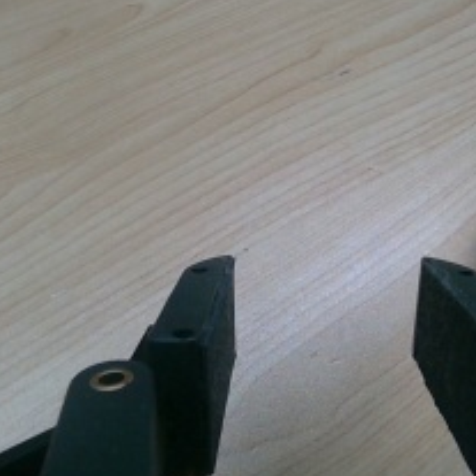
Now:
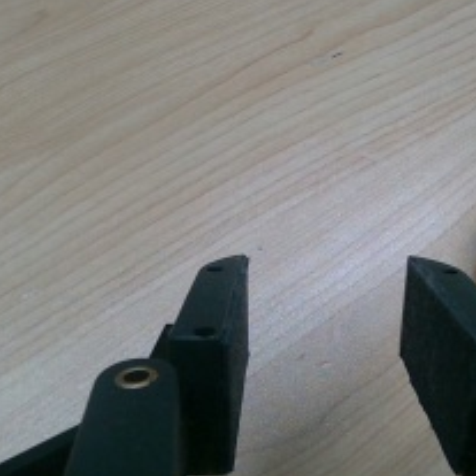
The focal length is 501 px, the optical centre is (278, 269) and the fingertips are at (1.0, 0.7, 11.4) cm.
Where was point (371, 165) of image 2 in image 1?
[377, 176]
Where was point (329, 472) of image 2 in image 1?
[343, 460]
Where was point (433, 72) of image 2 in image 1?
[435, 89]
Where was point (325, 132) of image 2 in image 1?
[334, 144]
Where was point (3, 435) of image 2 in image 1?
[34, 425]
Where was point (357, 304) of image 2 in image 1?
[366, 305]
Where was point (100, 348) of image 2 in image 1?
[124, 345]
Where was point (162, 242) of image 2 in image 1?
[182, 246]
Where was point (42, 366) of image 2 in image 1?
[71, 361]
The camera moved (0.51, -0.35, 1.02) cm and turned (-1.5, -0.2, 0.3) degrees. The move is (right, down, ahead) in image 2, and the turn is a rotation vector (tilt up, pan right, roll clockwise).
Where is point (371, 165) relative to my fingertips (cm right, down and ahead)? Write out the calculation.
Same point in image 1: (377, 176)
Lens distortion: small
With the camera's turn undone = (377, 176) rotated by (1.5, 0.2, -0.3) degrees = (379, 162)
Parallax in x = 379 - 371 = 8 px, too small to triangulate
Estimated depth ≈ 18.6 cm
Right of the camera = (x - centre x) × depth / focal length = (371 - 278) × 18.6 / 501 = 3.5 cm
Down from the camera = (y - centre y) × depth / focal length = (165 - 269) × 18.6 / 501 = -3.9 cm
From the fingertips = (right, down, depth) - fingertips = (3.5, -3.9, 18.6) - (1.0, 0.7, 11.4) = (2.5, -4.6, 7.2) cm
Between the fingers? no
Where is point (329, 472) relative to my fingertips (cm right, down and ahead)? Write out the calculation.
Same point in image 1: (343, 460)
Lens distortion: small
With the camera's turn undone = (343, 460) rotated by (1.5, 0.2, -0.3) degrees = (345, 445)
Parallax in y = 445 - 472 = -27 px
Pixels from centre = 445 - 269 = 176 px
Depth = (focal length × move down - pixels from centre × move ahead) / parallax = (501 × (-0.35) - 176 × 1.02) / (-27) = (-175.35 - 179.52) / (-27) = -354.87 / (-27) = 13.1 cm
Right of the camera = (x - centre x) × depth / focal length = (329 - 278) × 13.1 / 501 = 1.3 cm
Down from the camera = (y - centre y) × depth / focal length = (472 - 269) × 13.1 / 501 = 5.3 cm
From the fingertips = (right, down, depth) - fingertips = (1.3, 5.3, 13.1) - (1.0, 0.7, 11.4) = (0.3, 4.6, 1.7) cm
Between the fingers? no
